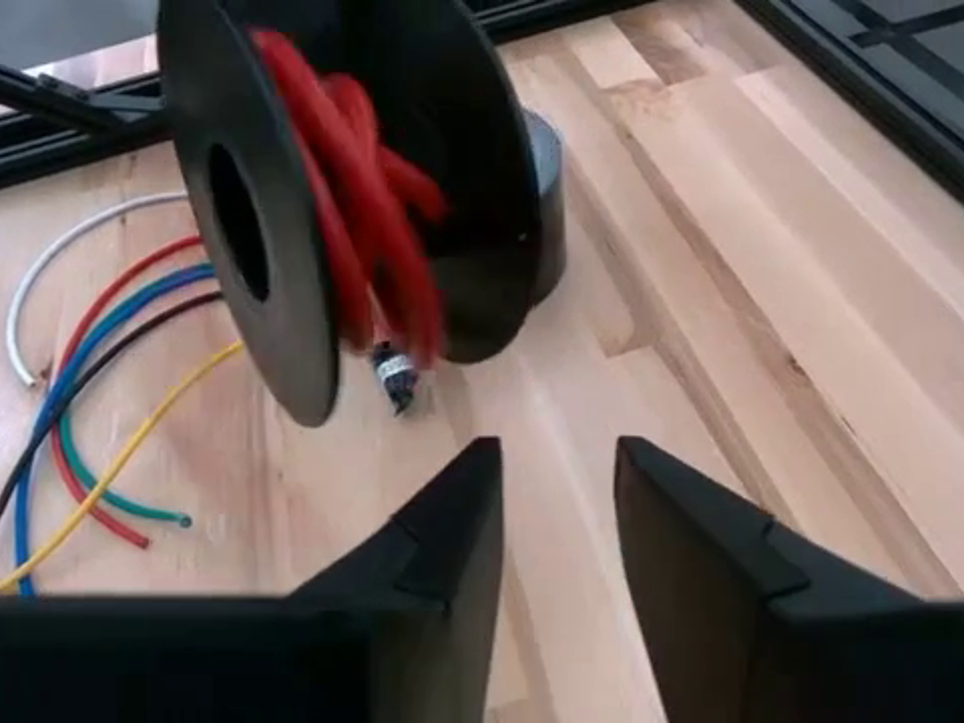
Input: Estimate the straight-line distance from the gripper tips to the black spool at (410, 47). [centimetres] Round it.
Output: 7cm, roughly.
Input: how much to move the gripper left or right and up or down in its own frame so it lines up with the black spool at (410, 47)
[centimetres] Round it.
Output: The gripper should go 3cm to the left and 7cm up.
